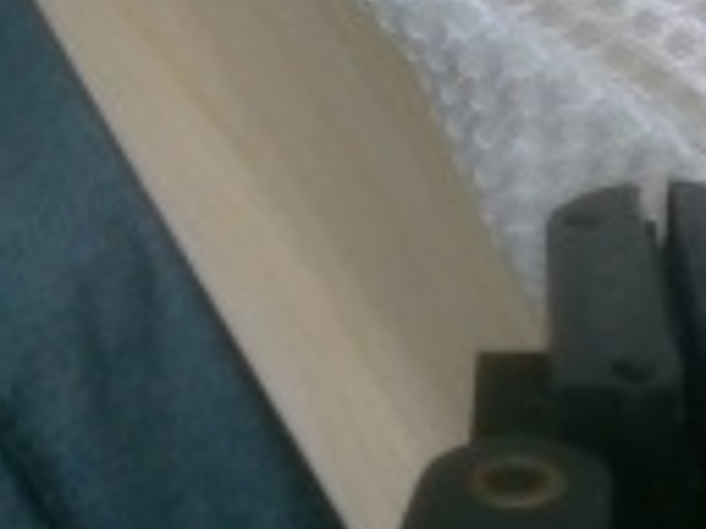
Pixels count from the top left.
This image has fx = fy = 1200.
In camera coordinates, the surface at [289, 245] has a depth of 199 mm.
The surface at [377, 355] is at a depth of 189 mm.
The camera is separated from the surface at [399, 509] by 181 mm.
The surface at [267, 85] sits 208 mm from the camera.
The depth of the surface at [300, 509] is 274 mm.
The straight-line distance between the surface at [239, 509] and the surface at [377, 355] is 96 mm.
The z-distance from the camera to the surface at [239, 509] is 272 mm.
